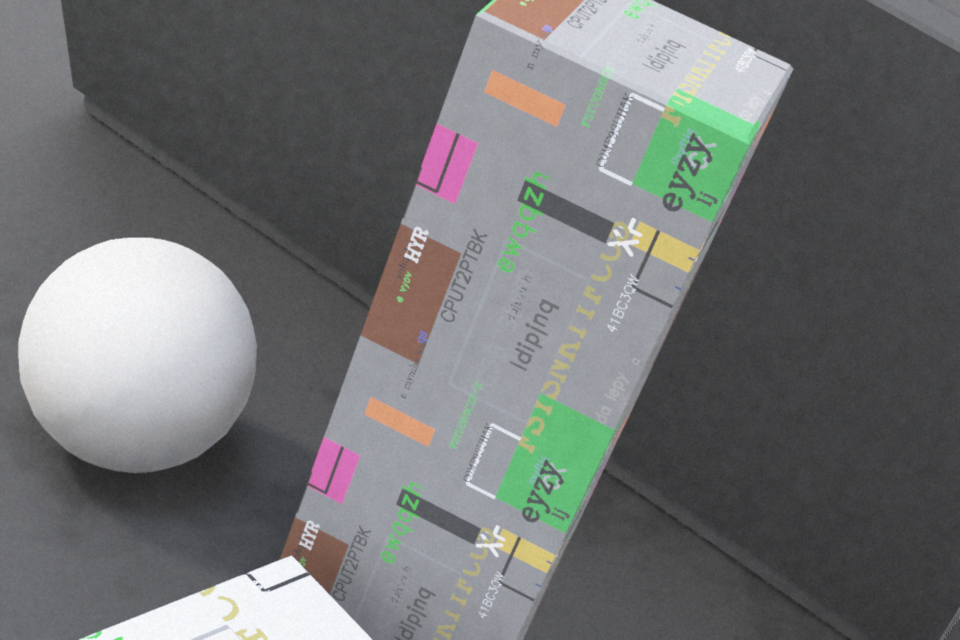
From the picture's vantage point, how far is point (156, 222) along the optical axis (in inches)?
21.37

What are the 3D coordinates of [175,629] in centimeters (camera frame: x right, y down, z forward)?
(-5.2, 5.3, 31.2)

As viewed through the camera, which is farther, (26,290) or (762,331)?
(26,290)

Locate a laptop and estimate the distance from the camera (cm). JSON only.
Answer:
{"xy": [776, 318], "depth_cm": 42.4}

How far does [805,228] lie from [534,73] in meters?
0.13

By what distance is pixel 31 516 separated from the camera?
0.43 m

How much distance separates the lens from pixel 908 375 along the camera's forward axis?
0.41 metres

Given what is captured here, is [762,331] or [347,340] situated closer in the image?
[762,331]

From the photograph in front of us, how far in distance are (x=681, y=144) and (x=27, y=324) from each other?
0.20 meters

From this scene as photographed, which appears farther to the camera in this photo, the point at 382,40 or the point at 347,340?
the point at 347,340

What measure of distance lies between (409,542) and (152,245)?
12.9 cm

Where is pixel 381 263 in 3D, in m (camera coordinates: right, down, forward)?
(-0.028, -0.016, 0.523)

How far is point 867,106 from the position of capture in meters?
0.36

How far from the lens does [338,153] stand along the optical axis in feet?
1.64

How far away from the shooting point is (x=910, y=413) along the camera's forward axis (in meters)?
0.41

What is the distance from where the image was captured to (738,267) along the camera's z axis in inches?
16.60

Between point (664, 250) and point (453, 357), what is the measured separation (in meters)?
0.04

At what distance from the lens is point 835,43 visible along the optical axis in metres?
0.36
